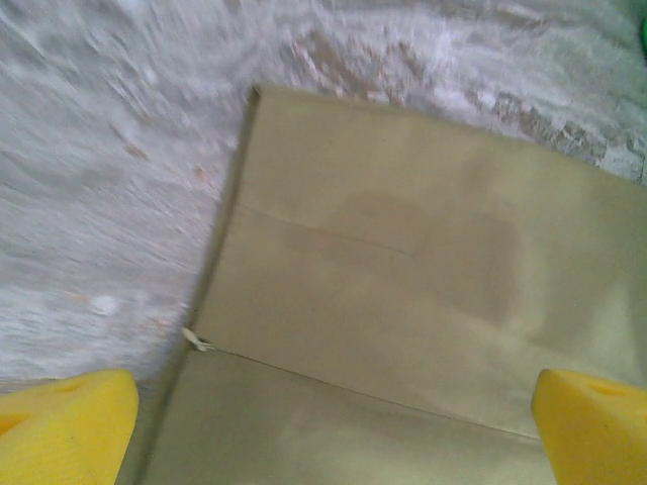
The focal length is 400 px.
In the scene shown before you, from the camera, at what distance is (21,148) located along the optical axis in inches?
7.69

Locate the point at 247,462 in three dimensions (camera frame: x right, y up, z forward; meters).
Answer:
(-0.040, -0.107, 0.192)

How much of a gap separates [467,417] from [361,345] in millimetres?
76

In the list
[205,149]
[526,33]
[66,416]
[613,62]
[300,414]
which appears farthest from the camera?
[613,62]

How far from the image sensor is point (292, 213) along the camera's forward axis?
0.782 feet

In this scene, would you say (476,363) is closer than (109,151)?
No

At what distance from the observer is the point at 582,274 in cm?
29.5

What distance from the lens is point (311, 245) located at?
0.240 metres

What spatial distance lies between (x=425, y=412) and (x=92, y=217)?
209 millimetres

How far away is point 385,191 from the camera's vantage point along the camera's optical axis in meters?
0.262

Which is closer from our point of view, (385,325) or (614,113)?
(385,325)

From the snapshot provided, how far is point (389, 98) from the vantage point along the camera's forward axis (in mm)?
272

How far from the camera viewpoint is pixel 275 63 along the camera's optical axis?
0.810ft

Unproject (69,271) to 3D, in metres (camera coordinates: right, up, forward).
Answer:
(-0.129, -0.014, 0.196)

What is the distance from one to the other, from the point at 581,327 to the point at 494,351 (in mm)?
79

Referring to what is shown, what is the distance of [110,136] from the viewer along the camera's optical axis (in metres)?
0.210

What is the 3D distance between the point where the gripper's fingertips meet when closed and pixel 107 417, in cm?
4.9

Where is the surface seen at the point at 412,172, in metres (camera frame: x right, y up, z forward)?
(0.058, 0.048, 0.271)

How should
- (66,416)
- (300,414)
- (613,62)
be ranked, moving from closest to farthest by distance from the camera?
(66,416), (300,414), (613,62)

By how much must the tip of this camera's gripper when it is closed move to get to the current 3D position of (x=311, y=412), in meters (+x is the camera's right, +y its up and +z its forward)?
(-0.010, -0.054, 0.115)

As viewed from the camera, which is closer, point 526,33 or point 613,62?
point 526,33

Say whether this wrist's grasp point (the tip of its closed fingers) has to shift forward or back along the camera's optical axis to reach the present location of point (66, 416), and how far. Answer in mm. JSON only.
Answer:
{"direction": "back", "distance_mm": 22}

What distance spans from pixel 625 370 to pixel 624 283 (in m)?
0.065

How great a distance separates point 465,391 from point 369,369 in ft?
0.202

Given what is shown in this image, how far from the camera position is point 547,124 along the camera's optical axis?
1.050ft

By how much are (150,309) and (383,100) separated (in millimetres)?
196

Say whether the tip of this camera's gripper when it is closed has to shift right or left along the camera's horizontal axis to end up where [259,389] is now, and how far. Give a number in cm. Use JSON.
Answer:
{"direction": "left", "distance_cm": 3.7}
